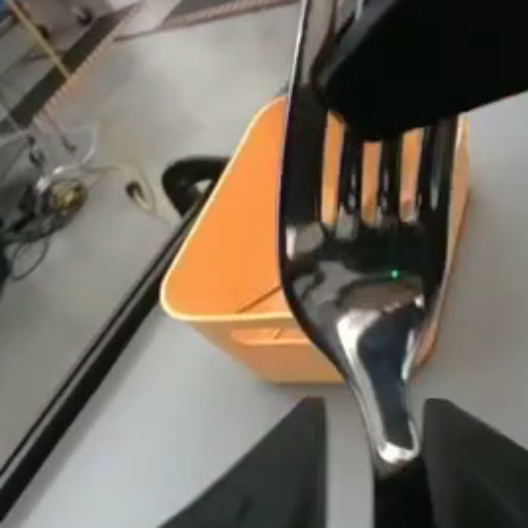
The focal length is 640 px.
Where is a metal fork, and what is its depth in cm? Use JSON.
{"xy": [362, 265], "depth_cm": 9.2}
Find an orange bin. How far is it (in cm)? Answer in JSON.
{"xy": [222, 297], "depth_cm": 37.8}
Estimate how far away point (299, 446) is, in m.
0.083
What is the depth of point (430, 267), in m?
0.094
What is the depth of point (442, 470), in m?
0.089
